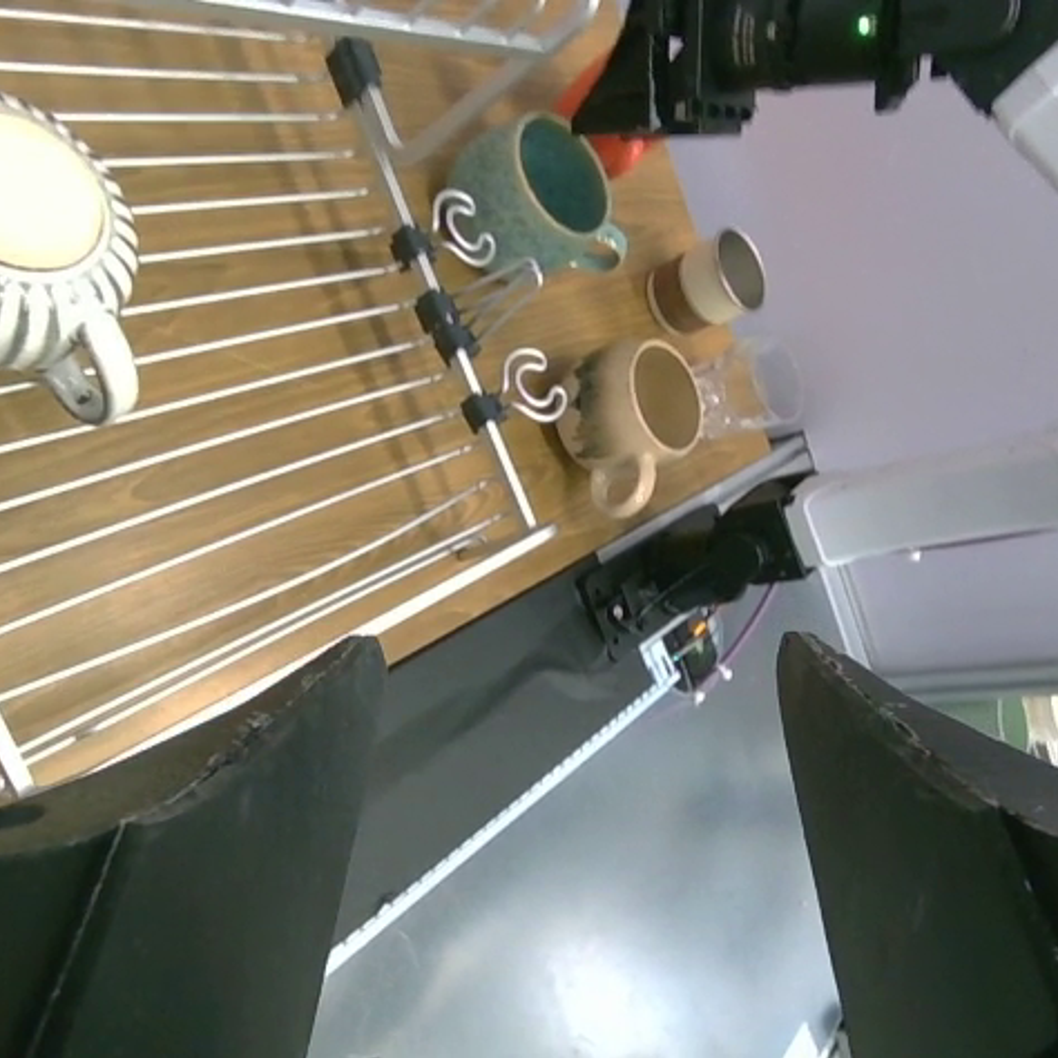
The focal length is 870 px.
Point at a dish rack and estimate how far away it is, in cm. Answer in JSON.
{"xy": [458, 536], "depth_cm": 58.0}
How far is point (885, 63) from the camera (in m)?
0.457
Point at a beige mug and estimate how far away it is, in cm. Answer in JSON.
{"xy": [632, 418], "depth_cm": 60.8}
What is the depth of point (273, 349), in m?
0.503
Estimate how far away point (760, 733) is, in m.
0.792
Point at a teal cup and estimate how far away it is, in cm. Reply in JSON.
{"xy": [532, 177], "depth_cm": 62.1}
